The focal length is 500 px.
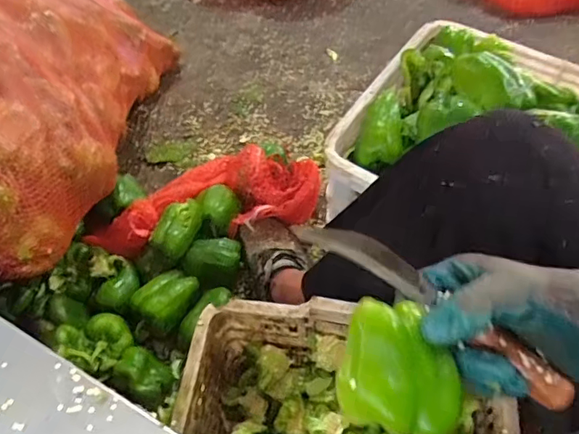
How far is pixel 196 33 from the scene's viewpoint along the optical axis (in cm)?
126.3

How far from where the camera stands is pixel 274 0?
1.331 meters

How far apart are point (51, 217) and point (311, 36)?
0.830 metres

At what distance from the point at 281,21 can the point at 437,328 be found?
3.691ft

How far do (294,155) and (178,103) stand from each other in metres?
0.309

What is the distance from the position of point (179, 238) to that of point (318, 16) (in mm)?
789

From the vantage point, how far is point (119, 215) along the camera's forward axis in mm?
859

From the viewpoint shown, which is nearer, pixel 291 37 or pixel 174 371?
pixel 174 371

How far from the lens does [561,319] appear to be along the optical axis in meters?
0.320

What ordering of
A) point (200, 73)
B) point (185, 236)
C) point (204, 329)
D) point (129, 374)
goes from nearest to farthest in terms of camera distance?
point (204, 329) < point (129, 374) < point (185, 236) < point (200, 73)

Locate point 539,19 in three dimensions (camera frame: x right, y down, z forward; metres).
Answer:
(0.634, -0.500, 1.265)

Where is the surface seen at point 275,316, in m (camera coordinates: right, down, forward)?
(-0.016, 0.116, 0.578)

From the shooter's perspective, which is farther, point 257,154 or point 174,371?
point 257,154

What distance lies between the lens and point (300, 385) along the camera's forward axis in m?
0.636

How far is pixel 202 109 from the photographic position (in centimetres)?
111.2

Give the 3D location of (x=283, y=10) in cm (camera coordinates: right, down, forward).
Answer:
(-1.6, -54.1, 130.6)

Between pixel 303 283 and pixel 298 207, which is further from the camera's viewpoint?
pixel 298 207

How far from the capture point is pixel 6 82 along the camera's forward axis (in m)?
0.659

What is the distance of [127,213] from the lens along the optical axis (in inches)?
32.74

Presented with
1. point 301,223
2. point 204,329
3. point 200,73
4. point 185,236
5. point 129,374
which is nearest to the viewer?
point 204,329

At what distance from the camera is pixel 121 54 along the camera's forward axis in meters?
0.936

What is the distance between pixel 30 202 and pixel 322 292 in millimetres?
429

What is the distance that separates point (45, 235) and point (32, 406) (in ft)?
0.996
